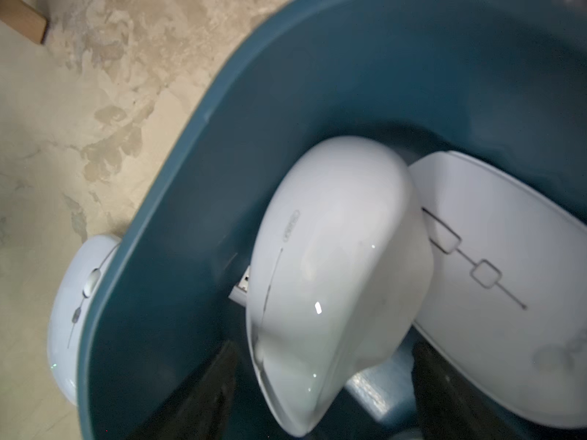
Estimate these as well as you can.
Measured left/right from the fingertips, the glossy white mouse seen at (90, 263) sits 5 inches left.
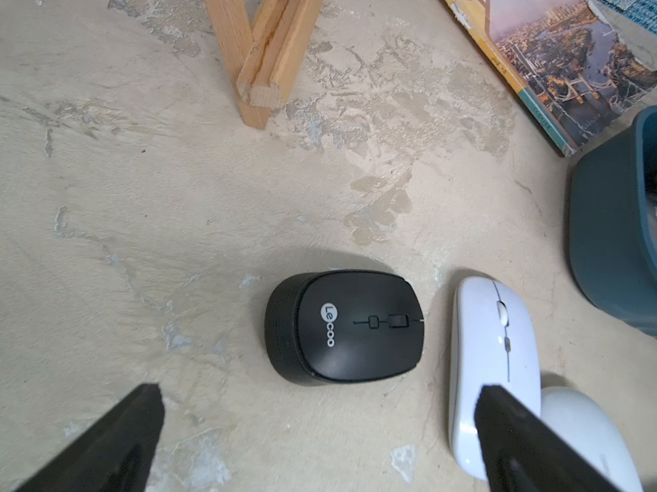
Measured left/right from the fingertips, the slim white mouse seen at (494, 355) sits 4 inches right.
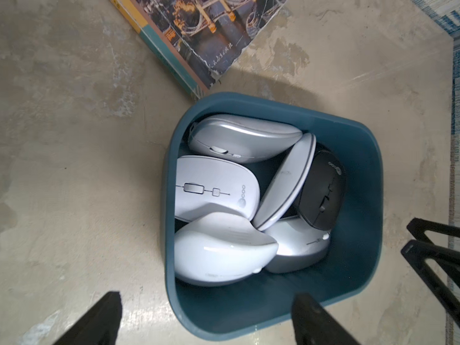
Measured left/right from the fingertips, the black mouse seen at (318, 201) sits 5 inches right.
